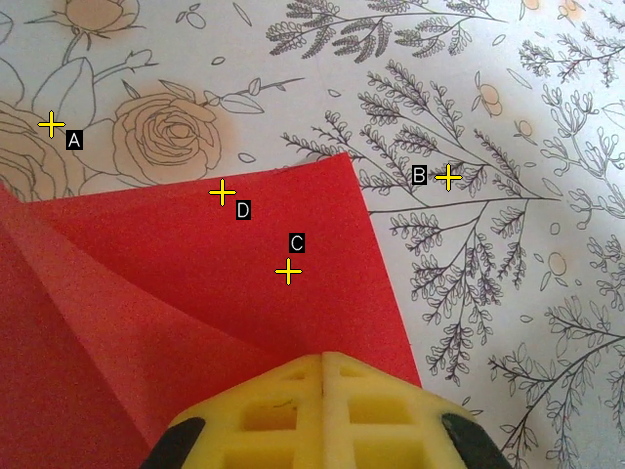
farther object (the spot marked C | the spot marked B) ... The spot marked B.
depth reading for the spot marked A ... 9 cm.
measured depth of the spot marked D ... 10 cm.
